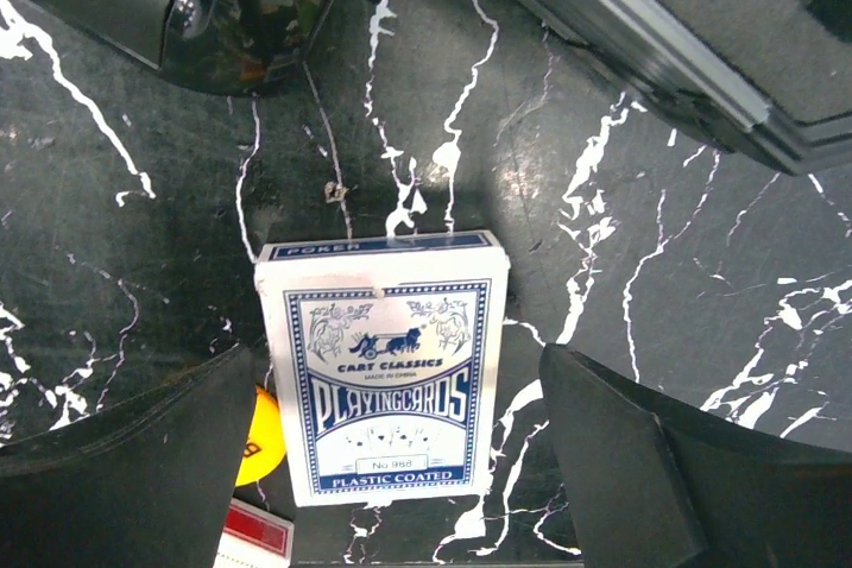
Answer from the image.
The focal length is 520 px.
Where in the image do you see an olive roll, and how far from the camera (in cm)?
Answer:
not in the image
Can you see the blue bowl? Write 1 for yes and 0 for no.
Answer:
0
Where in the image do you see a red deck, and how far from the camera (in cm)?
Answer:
(254, 538), 18.5 cm
